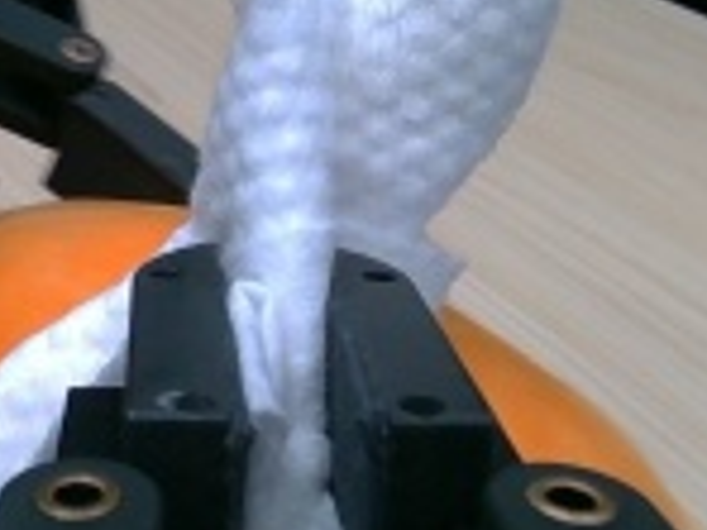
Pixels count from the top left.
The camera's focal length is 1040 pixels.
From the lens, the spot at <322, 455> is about 8.7 cm away.
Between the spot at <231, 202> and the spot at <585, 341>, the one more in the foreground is the spot at <231, 202>.
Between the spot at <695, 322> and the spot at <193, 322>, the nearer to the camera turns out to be the spot at <193, 322>.
